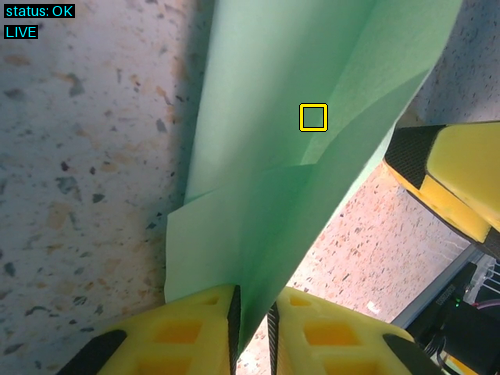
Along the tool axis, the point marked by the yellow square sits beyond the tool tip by 0.02 m.
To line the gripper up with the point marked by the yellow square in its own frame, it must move 0.05 m up.
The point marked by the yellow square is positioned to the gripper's right.
